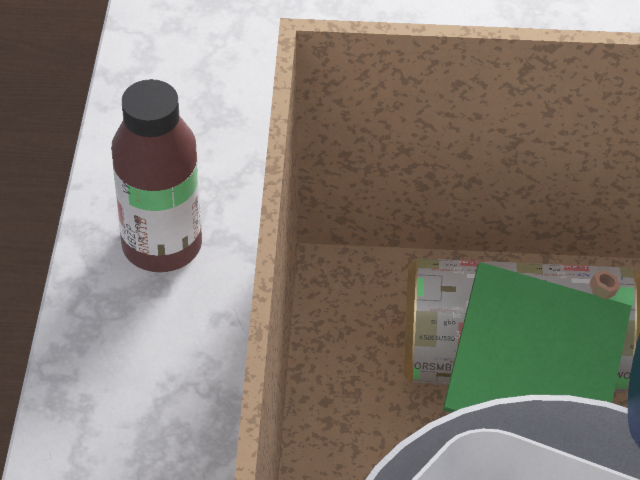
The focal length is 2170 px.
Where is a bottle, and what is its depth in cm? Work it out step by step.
Position in the image: (156, 179)
Edges: (114, 179), (197, 171)
Size in the image = √((197 − 114)² + (179 − 171)²) = 83 px
Physical size ≈ 4.5 cm
Distance from the camera = focal length × physical size / size in the image = 2170 × 4.5 / 83 = 117.7 cm
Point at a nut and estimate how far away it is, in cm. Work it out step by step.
Position in the image: (606, 280)
Edges: (592, 278), (617, 291)
Size in the image = √((617 − 592)² + (291 − 278)²) = 28 px
Physical size ≈ 1.4 cm
Distance from the camera = focal length × physical size / size in the image = 2170 × 1.4 / 28 = 108.5 cm
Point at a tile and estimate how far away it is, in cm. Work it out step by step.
Position in the image: (535, 341)
Edges: (460, 336), (617, 373)
Size in the image = √((617 − 460)² + (373 − 336)²) = 161 px
Physical size ≈ 8.2 cm
Distance from the camera = focal length × physical size / size in the image = 2170 × 8.2 / 161 = 110.5 cm
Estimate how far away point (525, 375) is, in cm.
108.6
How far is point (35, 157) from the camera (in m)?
2.270
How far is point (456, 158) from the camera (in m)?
1.165
